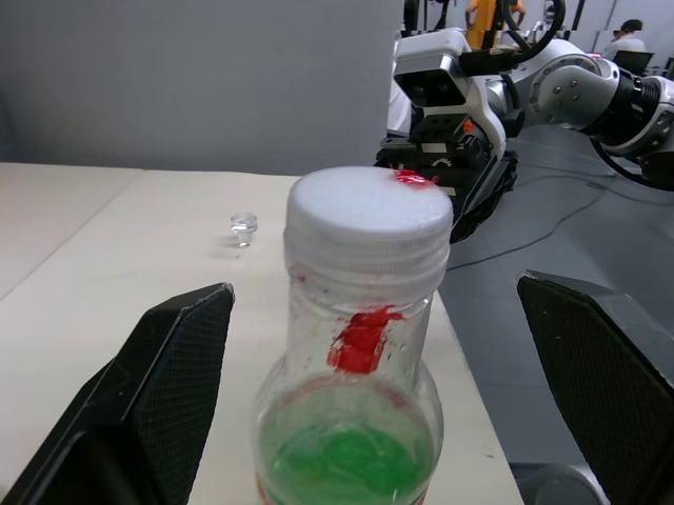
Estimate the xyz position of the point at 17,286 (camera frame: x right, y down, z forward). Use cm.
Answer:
(-29.8, 3.6, 38.2)

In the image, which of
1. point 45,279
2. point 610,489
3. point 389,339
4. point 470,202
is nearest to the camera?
point 610,489

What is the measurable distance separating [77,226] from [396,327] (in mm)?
514

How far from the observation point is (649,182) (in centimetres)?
34.9

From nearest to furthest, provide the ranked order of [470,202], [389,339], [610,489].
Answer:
[610,489], [389,339], [470,202]

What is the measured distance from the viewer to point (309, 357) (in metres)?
0.106

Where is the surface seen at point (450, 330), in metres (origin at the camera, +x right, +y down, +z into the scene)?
(0.095, 0.069, 0.346)

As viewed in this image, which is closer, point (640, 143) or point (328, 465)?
point (328, 465)

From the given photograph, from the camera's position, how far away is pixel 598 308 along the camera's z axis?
7.2 centimetres

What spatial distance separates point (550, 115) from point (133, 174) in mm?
583

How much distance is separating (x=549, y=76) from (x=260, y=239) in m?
0.326

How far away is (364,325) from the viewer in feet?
0.286

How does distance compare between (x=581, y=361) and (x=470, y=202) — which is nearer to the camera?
(x=581, y=361)

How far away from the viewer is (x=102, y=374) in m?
0.064

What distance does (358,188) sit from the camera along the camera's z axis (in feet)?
0.308

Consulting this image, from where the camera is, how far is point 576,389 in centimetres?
7.8

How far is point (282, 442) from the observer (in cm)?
12.0

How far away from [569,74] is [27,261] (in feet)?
1.730

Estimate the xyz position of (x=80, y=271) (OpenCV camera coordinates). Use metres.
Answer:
(-0.255, 0.024, 0.410)

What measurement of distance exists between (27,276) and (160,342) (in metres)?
0.428

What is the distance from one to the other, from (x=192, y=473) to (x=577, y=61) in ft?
1.228

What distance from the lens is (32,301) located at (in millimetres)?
365

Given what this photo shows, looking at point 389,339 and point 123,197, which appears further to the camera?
point 123,197
